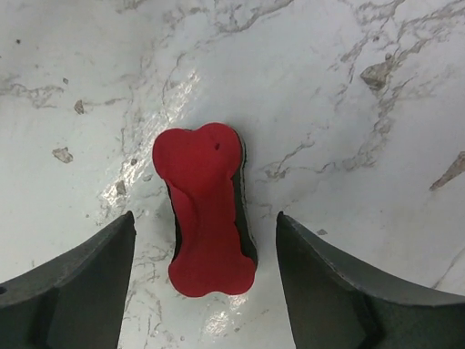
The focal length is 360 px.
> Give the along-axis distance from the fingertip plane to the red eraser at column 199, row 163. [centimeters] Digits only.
1.6
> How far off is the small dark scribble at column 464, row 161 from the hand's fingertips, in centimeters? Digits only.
11.1
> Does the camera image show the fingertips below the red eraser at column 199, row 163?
yes
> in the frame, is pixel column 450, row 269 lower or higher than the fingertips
lower
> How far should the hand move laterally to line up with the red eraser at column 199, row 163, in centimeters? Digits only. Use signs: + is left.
0.2
